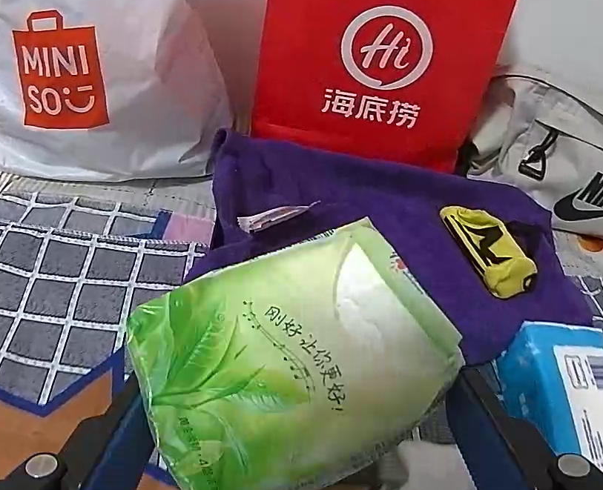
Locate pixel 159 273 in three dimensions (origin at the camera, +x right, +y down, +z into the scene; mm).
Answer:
(-113, 22, 351)

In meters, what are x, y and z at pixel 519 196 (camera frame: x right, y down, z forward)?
(0.245, -0.056, 0.471)

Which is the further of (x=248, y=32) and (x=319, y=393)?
(x=248, y=32)

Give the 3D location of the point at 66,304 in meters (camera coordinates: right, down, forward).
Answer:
(-0.178, 0.044, 0.311)

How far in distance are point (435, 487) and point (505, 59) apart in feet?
1.674

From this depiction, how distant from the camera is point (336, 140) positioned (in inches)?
18.14

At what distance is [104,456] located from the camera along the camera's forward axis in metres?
0.076

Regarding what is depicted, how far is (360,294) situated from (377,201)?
1.200ft

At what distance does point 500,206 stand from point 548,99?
13.6cm

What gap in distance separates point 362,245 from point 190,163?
333 mm

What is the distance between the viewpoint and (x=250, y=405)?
92 millimetres

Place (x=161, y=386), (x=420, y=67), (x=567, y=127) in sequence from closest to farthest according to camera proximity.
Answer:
(x=161, y=386) < (x=420, y=67) < (x=567, y=127)

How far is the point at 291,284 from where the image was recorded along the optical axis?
109mm

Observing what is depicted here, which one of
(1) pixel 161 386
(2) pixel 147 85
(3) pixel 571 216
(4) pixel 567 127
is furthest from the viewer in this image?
(3) pixel 571 216

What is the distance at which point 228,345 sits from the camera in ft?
0.325

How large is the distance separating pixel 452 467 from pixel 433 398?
170mm

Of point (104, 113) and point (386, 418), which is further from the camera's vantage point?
point (104, 113)

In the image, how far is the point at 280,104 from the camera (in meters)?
0.438

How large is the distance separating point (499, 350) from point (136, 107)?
13.70 inches

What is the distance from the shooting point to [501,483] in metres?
0.076

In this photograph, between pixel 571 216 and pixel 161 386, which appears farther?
pixel 571 216

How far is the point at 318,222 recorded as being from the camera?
425mm

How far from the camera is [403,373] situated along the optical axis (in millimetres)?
101
